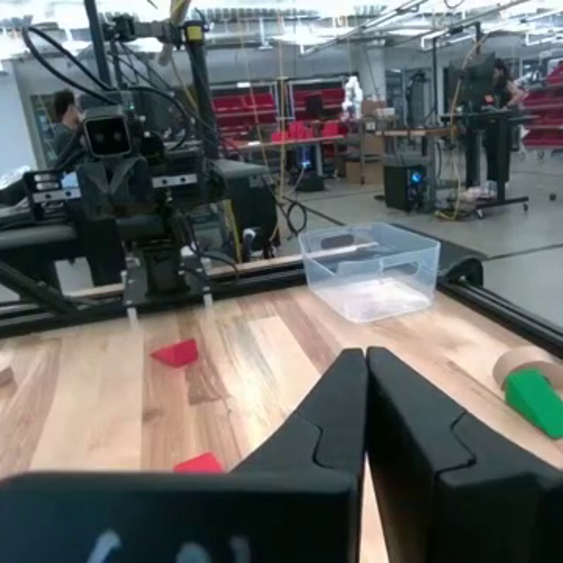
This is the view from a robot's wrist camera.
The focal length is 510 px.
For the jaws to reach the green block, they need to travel 6.5 inches right, 7.0 inches down and 10.1 inches forward.
